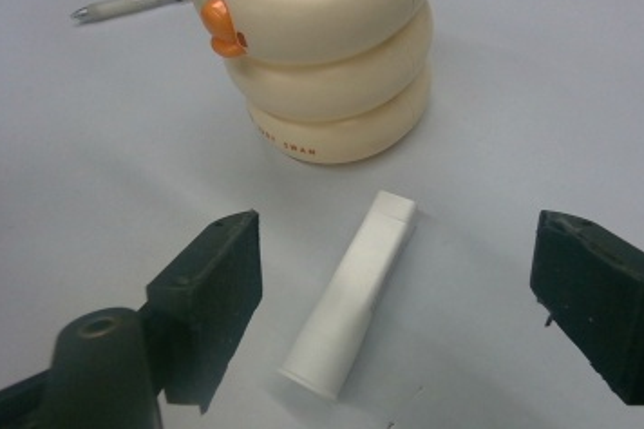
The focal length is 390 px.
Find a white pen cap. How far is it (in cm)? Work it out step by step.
Position in the image: (355, 297)
Edges: (306, 386), (409, 199)
Size in pixels = √((409 - 306)² + (386 - 199)²) = 213 px
True size ≈ 8.6 cm
Distance = focal length × true size / size in pixels = 390 × 8.6 / 213 = 15.7 cm
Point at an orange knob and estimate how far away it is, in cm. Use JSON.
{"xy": [221, 26], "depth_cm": 14.2}
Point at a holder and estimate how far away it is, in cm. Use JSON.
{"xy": [335, 80], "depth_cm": 16.1}
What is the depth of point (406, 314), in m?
0.169
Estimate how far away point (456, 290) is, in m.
0.171
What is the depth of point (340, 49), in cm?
14.7
